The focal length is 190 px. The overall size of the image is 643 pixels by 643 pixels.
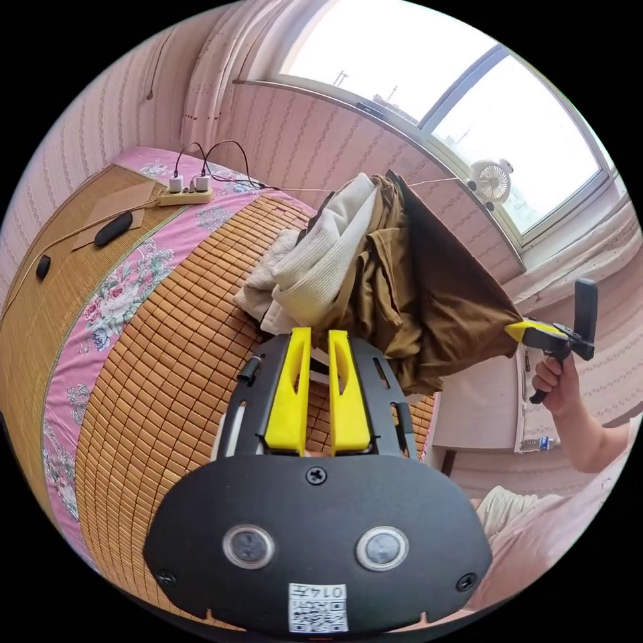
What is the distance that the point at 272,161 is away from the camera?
0.980 m

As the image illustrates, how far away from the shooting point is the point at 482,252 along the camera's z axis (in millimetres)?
911

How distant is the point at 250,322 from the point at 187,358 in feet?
0.553

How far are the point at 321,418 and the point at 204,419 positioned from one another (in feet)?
0.835

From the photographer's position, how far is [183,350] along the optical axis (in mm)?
347

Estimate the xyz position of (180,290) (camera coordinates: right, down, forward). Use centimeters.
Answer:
(-36.4, -9.4, 38.8)

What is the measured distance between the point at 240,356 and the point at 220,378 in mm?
68

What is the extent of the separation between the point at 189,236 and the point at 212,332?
33.4cm

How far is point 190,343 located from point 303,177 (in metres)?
1.240

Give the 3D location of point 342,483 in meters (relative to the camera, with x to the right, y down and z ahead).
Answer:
(0.005, 0.045, 0.043)

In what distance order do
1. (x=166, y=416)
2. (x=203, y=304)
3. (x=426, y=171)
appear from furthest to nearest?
(x=426, y=171), (x=203, y=304), (x=166, y=416)

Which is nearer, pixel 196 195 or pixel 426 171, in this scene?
pixel 196 195

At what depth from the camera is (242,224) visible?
0.540m

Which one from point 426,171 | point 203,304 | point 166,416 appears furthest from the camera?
point 426,171

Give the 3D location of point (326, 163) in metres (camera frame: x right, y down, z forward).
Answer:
(0.013, -1.017, 0.906)

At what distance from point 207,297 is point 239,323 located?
112 mm

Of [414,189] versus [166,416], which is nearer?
[166,416]

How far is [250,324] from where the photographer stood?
0.432 m

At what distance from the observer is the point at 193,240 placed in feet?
1.477

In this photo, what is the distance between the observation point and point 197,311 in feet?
1.278

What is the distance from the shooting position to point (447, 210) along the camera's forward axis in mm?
846

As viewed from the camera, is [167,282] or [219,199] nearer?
[167,282]

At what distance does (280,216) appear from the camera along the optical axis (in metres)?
0.615
